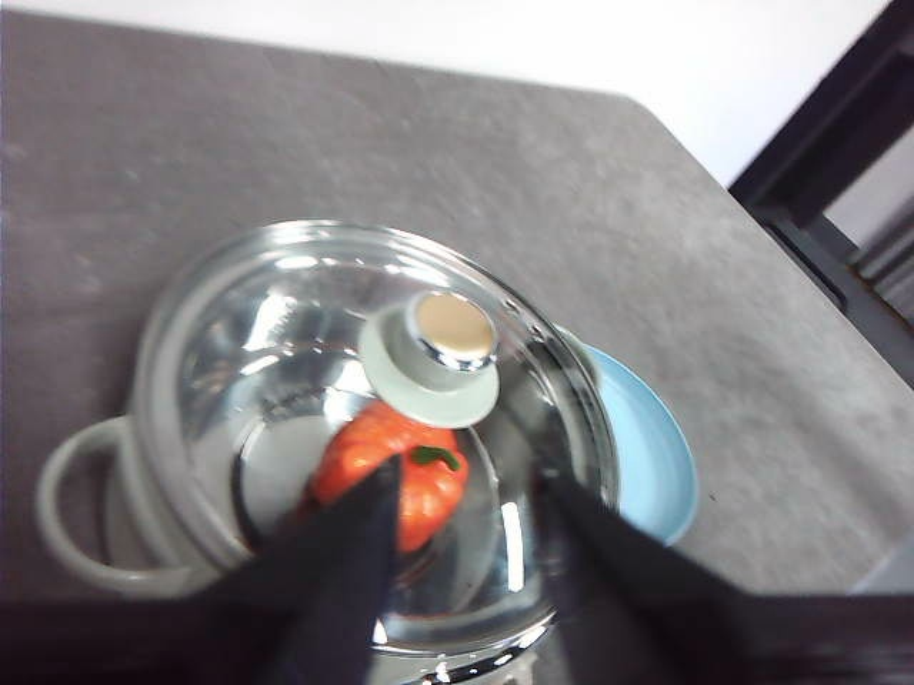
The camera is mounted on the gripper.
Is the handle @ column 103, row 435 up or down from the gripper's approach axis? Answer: down
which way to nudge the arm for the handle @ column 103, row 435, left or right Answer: left
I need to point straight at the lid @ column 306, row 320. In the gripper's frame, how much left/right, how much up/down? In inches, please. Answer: left 3.7 inches; down 1.9 inches
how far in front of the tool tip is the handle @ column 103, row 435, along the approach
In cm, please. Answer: 11.7 centimetres
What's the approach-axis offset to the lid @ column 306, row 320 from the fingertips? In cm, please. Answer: 24.7 centimetres
